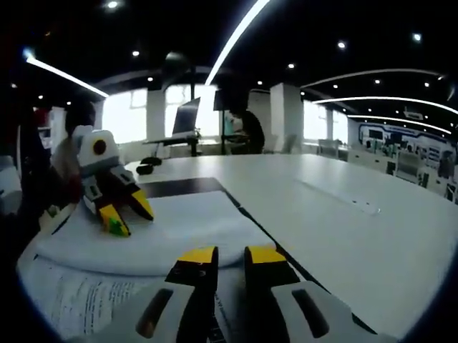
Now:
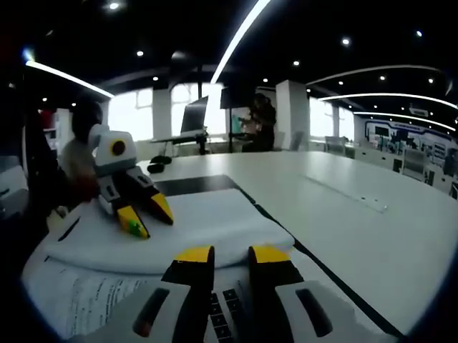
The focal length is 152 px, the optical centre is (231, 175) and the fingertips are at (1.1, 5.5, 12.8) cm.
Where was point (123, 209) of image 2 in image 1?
[105, 208]
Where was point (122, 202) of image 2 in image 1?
[104, 201]
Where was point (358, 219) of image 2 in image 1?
[349, 223]
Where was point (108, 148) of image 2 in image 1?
[90, 147]
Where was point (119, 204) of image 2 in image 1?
[102, 203]
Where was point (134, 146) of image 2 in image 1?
[115, 146]
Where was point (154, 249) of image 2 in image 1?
[135, 249]
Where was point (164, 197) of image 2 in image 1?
[147, 197]
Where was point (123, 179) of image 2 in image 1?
[105, 178]
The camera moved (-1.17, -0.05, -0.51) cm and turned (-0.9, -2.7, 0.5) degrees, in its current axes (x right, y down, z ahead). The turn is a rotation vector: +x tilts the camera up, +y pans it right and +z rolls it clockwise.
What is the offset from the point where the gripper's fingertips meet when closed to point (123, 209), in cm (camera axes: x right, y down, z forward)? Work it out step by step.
In image 1: (105, 208)
Lens distortion: too large to triangulate
Depth by eye: about 15.2 cm
Right of the camera: about -13.6 cm
Down from the camera: about 4.2 cm
From the fingertips = (right, down, depth) - fingertips = (-13.6, 4.2, 15.2) - (1.1, 5.5, 12.8) = (-14.7, -1.3, 2.4) cm
Between the fingers? no
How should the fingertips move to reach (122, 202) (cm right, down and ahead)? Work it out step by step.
In image 1: (104, 201)
Lens distortion: too large to triangulate
Depth by eye: about 16.1 cm
Right of the camera: about -14.5 cm
Down from the camera: about 3.6 cm
From the fingertips = (right, down, depth) - fingertips = (-14.5, 3.6, 16.1) - (1.1, 5.5, 12.8) = (-15.6, -1.9, 3.3) cm
Between the fingers? no
